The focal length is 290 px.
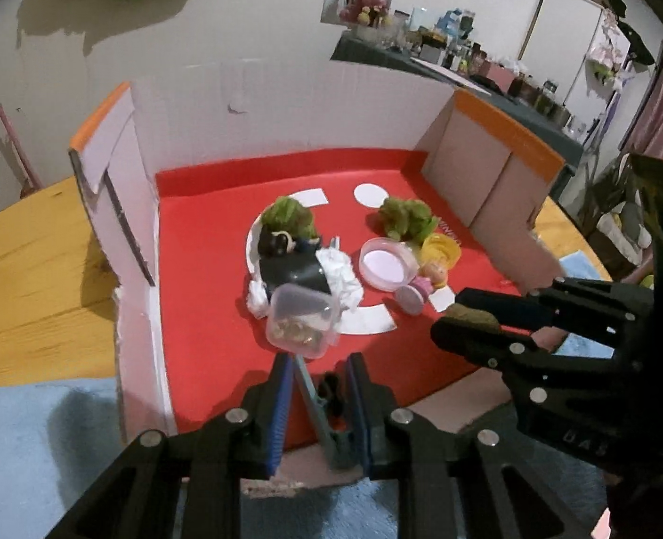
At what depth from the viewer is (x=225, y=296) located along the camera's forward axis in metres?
0.161

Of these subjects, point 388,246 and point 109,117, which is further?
point 388,246

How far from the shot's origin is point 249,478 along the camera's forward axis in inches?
2.38

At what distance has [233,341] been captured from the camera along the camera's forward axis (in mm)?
144

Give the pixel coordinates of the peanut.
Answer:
(473,316)

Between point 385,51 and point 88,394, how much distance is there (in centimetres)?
107.5

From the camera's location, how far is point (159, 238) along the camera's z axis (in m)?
0.178

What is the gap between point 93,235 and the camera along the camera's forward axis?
177 mm

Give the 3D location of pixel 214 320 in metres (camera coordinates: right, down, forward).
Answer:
(-0.065, 0.028, 0.150)

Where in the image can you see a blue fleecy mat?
[36, 434]

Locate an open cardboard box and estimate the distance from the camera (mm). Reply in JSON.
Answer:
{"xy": [271, 118], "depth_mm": 192}

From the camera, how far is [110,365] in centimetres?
12.4

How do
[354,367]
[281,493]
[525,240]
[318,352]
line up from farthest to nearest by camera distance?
1. [525,240]
2. [318,352]
3. [354,367]
4. [281,493]

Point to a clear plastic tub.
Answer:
[302,323]

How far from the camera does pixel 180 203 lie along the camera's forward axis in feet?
0.657

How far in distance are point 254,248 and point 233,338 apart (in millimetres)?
66

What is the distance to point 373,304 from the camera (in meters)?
0.176

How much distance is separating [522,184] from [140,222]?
27.3 centimetres

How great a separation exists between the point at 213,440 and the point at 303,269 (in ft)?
0.340

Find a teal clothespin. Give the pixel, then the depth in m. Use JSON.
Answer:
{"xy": [318, 410], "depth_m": 0.108}

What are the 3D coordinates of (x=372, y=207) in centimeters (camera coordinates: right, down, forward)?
(3.4, -5.2, 23.6)

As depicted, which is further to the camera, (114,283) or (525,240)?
(525,240)

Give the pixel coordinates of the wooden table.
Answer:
[26, 255]
